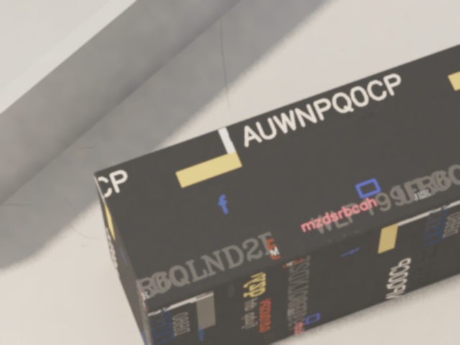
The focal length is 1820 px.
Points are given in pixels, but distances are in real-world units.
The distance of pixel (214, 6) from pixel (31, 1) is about 89 mm.
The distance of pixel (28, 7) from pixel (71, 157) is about 81 mm.
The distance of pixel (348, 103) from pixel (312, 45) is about 121 mm.
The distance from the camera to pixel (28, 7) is 865 mm.
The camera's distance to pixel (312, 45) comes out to 857 mm.
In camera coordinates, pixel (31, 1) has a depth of 866 mm.
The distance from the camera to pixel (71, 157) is 835 mm.
